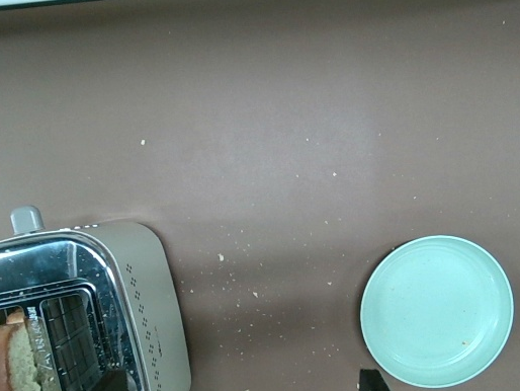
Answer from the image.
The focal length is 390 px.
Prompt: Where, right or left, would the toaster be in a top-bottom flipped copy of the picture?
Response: left

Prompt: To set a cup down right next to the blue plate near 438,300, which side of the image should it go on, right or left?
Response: right

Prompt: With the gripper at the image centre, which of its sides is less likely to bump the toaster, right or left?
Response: right

